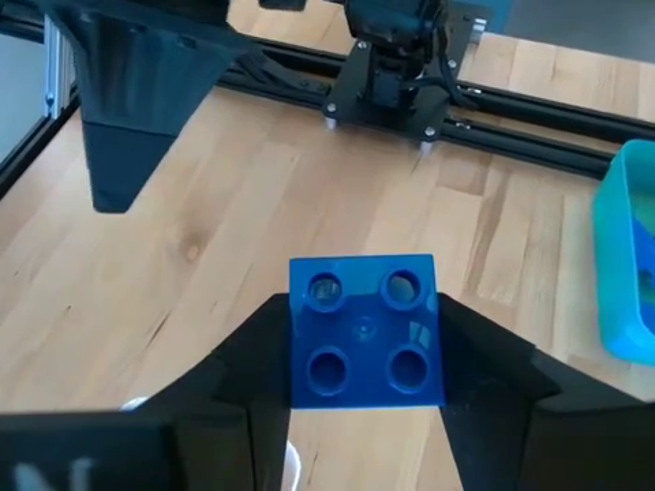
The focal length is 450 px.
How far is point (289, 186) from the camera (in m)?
0.456
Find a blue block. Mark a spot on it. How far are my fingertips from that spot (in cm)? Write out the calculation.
Where the fingertips would meet: at (366, 321), depth: about 10.9 cm
Blue block: at (363, 299), depth: about 9.6 cm
Ahead = object depth - fingertip depth = 9.6 - 10.9 = -1.3 cm
Right of the fingertips: about -0.2 cm
Down from the fingertips: about -0.7 cm
Straight-line distance = sqrt(ahead^2 + right^2 + down^2) = sqrt((-1.3)^2 + (-0.2)^2 + (-0.7)^2) = 1.5 cm
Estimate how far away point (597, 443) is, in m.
0.048
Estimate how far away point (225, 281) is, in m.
0.407
